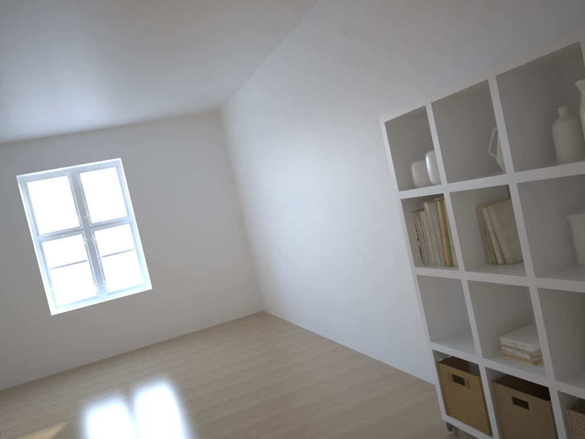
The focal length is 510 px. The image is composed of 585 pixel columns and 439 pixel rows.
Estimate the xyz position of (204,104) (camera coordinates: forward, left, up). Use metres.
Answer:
(6.25, 1.08, 1.51)

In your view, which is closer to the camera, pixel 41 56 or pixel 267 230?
pixel 41 56

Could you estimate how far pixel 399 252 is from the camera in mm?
3447

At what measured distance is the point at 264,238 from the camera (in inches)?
245

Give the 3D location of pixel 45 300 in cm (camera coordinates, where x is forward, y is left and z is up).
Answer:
(606, 296, -88)

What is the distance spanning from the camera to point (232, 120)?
6.35 metres

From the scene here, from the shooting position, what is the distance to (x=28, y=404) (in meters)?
5.04

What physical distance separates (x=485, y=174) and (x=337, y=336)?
2.80 metres

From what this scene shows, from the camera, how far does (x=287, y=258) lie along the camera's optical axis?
5610 mm

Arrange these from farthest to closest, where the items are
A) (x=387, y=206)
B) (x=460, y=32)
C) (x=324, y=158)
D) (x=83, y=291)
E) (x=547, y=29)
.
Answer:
1. (x=83, y=291)
2. (x=324, y=158)
3. (x=387, y=206)
4. (x=460, y=32)
5. (x=547, y=29)

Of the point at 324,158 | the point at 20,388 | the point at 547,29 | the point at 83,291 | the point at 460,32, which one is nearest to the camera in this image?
the point at 547,29

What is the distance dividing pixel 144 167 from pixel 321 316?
122 inches

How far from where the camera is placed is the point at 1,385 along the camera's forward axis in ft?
19.3

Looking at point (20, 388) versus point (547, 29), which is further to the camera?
point (20, 388)

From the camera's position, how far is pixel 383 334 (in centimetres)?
393

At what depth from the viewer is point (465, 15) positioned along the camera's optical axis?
243 centimetres

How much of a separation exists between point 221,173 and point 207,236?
0.87 meters

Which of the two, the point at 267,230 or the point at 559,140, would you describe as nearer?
the point at 559,140

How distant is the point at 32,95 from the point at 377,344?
360 cm

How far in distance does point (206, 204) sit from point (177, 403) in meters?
3.16

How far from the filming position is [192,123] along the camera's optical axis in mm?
6734

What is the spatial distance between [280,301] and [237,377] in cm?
183

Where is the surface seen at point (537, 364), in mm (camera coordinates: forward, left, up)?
(2129, -1031, -575)
